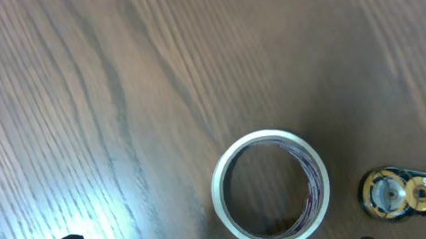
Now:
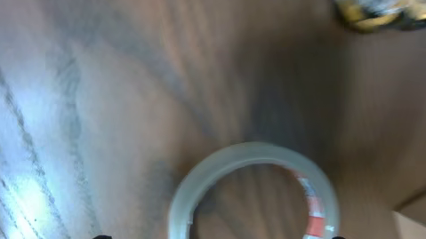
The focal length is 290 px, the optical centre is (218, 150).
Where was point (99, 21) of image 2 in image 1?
[227, 238]
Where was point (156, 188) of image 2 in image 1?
out of view
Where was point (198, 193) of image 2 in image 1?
out of view
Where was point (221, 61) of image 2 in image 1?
out of view
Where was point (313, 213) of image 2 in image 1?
out of view
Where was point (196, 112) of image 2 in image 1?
out of view
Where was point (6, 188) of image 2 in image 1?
out of view
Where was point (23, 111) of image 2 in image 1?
out of view
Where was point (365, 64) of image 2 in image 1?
out of view
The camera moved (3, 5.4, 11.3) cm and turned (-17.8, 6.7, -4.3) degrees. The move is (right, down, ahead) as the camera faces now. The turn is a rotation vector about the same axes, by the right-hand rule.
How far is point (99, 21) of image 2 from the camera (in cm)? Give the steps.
Match in image 1: (227, 238)
Lens distortion: small
Corrected for the turn = (227, 238) rotated by (17.8, -6.7, 4.3) degrees = (190, 145)
Shift in y = 145 - 21 = 124 px
Pixels from centre = 145 - 150 = -5 px
Depth = (focal length * move down - pixels from centre * move ahead) / shift = (290 * 5.4 - (-5) * 11.3) / 124 = (1566 - (-56.5)) / 124 = 1622.5 / 124 = 13.1 cm
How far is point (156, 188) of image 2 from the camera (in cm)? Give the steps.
Match in image 1: out of view, so can't triangulate
Depth ~ 15.0 cm
